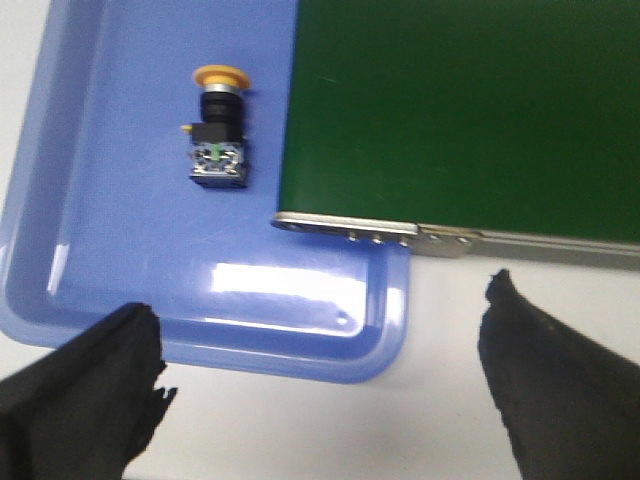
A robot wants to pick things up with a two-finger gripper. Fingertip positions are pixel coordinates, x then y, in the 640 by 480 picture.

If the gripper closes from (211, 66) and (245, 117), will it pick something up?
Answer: No

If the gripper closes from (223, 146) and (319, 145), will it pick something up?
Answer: No

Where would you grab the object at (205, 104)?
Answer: [[178, 134], [263, 136]]

